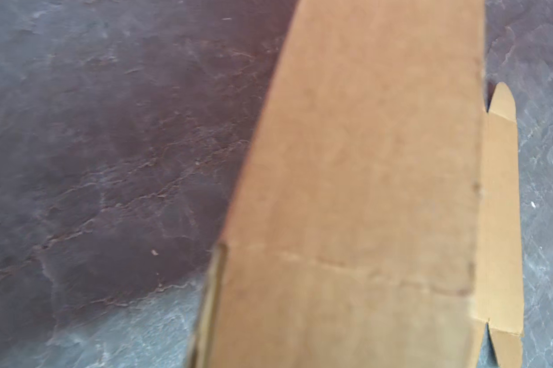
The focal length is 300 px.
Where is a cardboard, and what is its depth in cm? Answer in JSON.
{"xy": [497, 303], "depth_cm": 25.5}
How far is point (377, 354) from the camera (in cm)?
3.9
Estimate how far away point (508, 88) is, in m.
0.342
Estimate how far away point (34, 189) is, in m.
0.157
